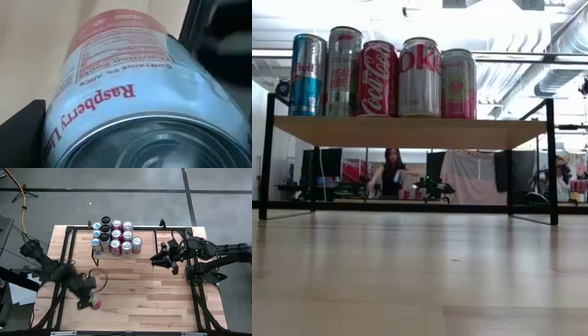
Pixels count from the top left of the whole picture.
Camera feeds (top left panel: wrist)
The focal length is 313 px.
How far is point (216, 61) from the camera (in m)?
0.368
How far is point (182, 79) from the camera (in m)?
0.081
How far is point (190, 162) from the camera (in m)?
0.077
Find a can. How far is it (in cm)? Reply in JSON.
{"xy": [144, 136], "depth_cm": 7.4}
